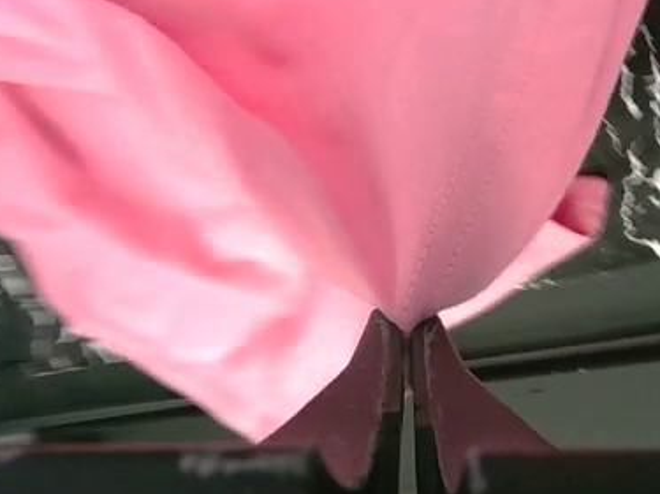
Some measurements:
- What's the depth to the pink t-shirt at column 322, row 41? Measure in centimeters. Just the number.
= 27.8
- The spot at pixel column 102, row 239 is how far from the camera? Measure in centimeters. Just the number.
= 38.1
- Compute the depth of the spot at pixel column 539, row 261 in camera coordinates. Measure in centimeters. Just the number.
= 27.2
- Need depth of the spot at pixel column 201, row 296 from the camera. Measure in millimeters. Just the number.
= 370
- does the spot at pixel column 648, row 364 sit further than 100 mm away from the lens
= yes
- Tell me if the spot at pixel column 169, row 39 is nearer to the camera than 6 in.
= no
